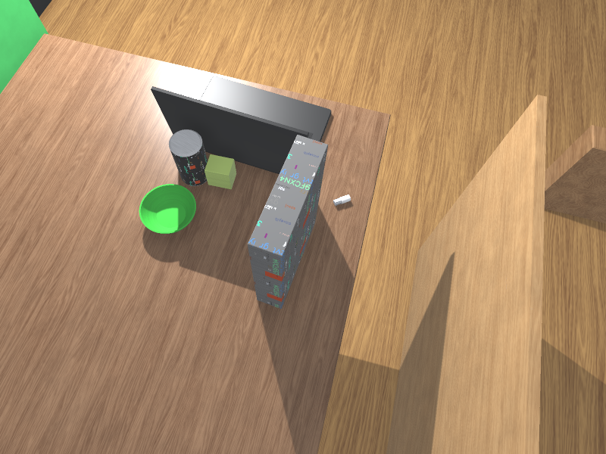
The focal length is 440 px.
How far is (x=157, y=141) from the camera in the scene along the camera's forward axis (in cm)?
101.6

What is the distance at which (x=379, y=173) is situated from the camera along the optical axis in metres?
1.882

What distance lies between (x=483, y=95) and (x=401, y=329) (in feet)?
4.016

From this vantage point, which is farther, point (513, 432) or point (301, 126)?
point (301, 126)

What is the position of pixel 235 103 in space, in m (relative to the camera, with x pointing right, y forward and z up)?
(-0.163, 1.058, 0.298)

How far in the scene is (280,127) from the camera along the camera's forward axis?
2.637 feet

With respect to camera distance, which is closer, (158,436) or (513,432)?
(513,432)

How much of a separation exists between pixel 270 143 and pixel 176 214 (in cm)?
25.4

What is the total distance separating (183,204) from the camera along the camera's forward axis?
943mm

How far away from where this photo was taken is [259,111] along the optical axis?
105.1 cm

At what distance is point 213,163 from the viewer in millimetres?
926

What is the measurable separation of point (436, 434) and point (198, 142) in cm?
84.2

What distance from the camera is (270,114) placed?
3.440ft

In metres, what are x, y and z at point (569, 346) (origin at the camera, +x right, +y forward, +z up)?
(0.973, 1.607, -0.436)

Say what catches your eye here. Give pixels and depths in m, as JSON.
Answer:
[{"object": "bowl", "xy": [167, 209], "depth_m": 0.939}, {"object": "block", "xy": [220, 172], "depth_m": 0.918}, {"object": "can", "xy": [189, 156], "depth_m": 0.865}, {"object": "laptop", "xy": [242, 128], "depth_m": 0.851}]

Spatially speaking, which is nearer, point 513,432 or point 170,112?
point 513,432

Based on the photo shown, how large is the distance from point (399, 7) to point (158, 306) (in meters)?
2.132

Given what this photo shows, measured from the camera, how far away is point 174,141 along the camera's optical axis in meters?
0.871
